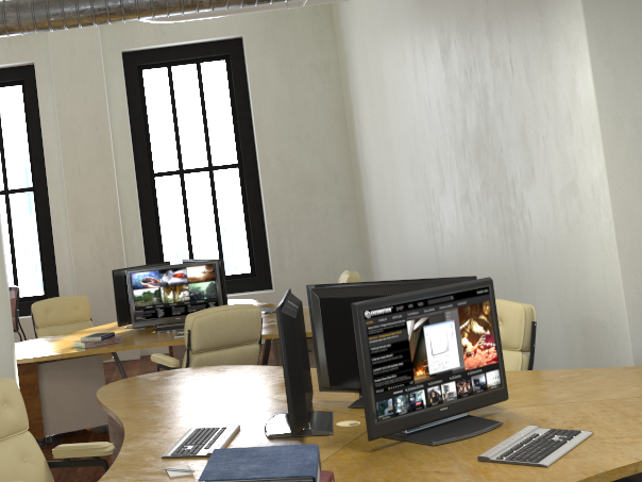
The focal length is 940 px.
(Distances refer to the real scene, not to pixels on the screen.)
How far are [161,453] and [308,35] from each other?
9.13 meters

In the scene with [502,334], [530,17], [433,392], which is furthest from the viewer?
[530,17]

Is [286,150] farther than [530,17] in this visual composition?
Yes

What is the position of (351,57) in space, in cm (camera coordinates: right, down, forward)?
(35, -219, 1155)

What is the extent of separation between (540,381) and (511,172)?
7.96 ft

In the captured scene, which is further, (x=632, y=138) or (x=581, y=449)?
(x=632, y=138)

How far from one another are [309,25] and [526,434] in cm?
922

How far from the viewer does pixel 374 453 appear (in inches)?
144

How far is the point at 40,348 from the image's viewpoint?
761cm

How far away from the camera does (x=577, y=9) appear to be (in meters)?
5.59

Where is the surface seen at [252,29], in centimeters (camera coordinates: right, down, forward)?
(-86, -272, 1215)

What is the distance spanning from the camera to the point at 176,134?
12337mm

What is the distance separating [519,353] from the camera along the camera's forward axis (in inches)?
222

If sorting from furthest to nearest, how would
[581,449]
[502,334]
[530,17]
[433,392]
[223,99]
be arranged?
[223,99]
[530,17]
[502,334]
[433,392]
[581,449]

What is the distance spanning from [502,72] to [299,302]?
3124 millimetres

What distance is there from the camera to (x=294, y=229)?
40.3 ft

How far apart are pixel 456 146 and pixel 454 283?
3.86 m

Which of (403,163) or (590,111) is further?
(403,163)

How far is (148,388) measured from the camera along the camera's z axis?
17.5 feet

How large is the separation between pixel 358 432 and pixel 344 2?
831cm

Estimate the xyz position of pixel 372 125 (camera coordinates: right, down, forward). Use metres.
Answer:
(0.56, -1.30, 10.92)

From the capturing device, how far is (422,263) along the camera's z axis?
961 cm

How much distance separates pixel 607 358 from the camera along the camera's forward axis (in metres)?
5.90
